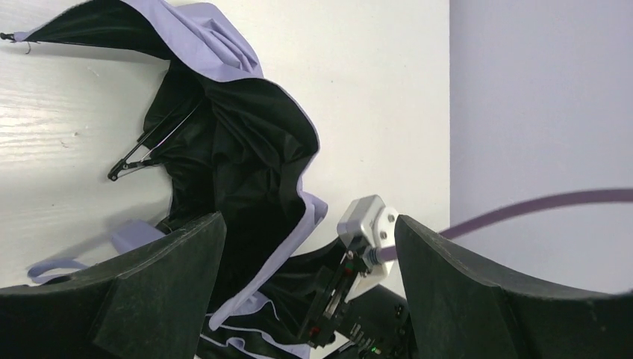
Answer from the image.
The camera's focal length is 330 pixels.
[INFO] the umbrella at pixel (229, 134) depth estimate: 242 mm
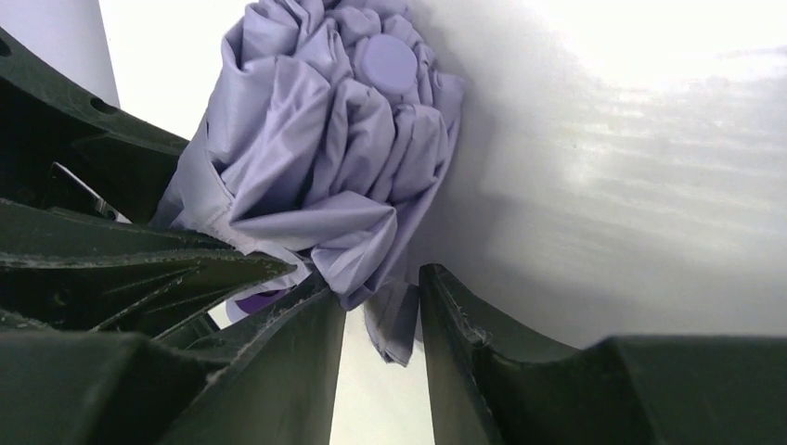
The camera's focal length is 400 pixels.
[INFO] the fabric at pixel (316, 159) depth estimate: 104 mm
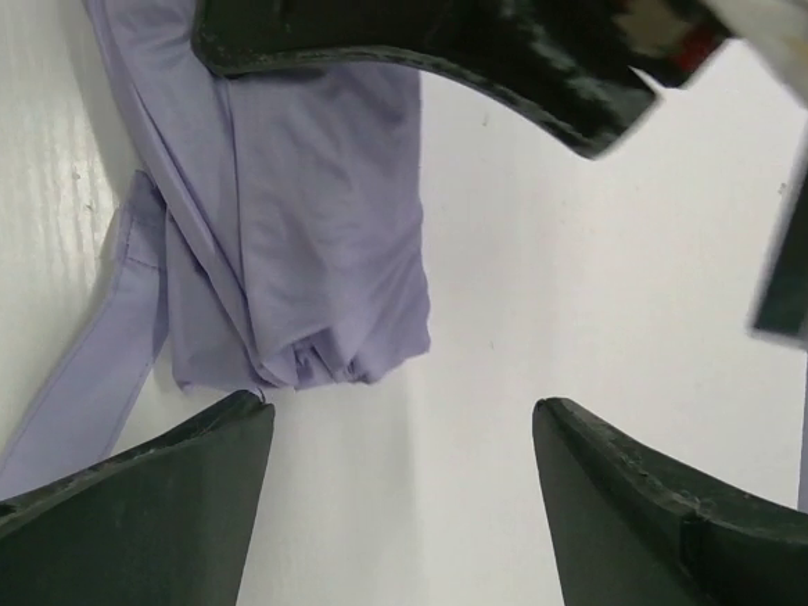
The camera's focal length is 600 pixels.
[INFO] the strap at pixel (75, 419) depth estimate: 194 mm
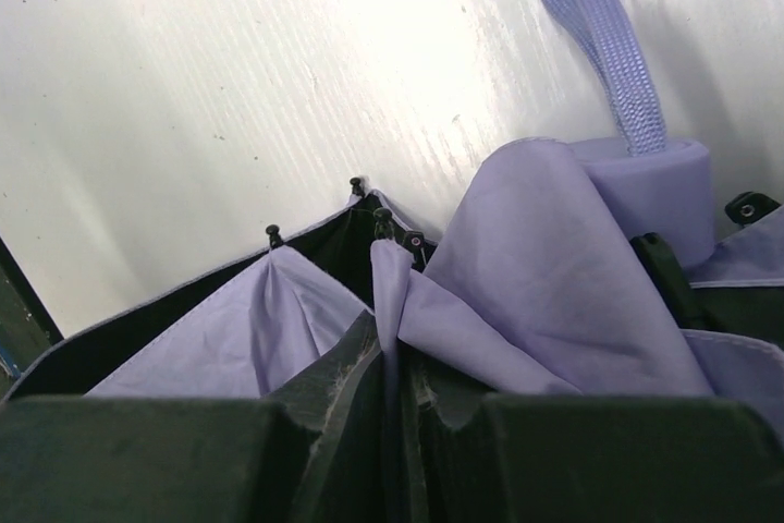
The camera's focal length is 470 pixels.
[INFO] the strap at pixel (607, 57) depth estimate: 119 mm
